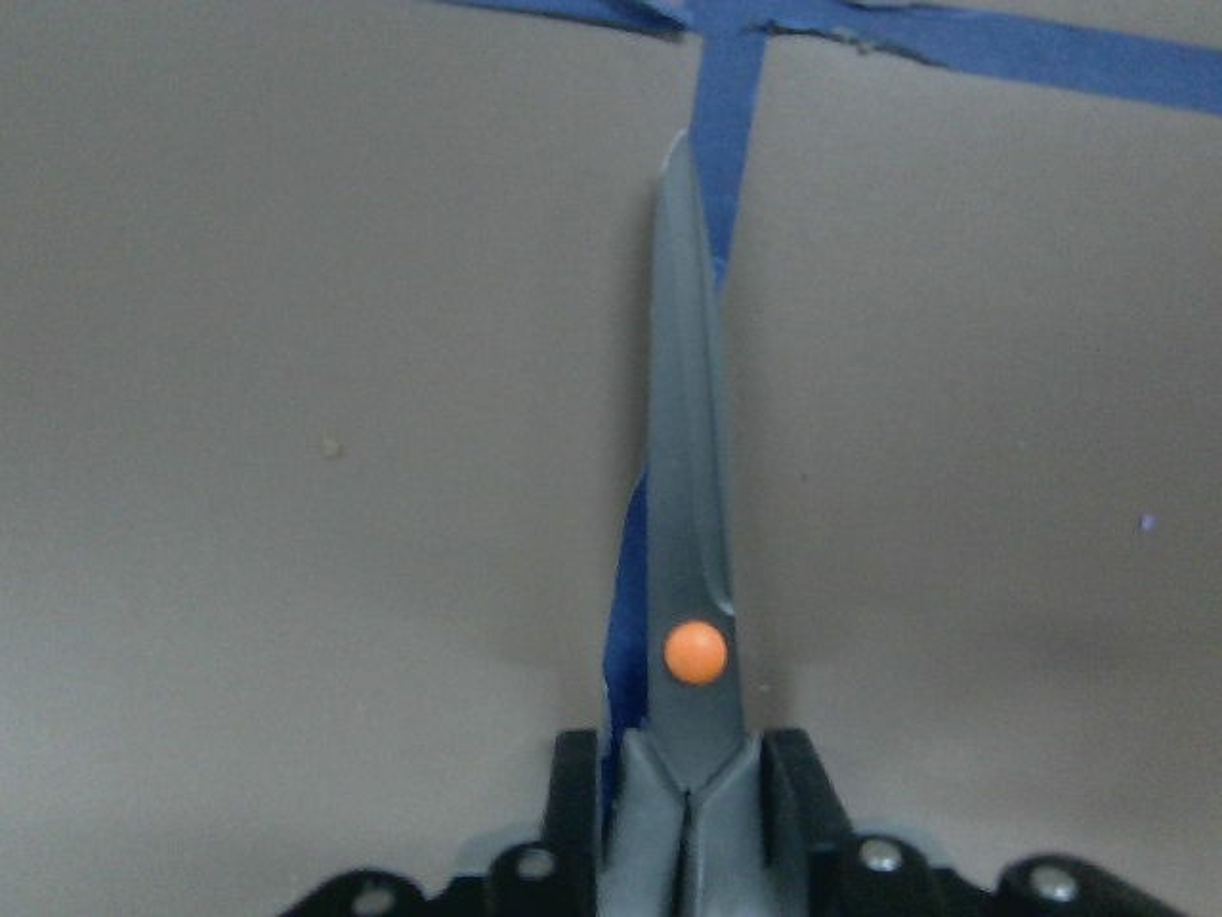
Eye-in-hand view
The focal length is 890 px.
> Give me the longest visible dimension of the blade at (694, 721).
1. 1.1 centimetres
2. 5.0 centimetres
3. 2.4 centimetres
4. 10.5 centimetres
4.
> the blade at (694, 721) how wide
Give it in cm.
1.2 centimetres.
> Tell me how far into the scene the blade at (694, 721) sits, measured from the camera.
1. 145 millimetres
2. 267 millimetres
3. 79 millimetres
1.
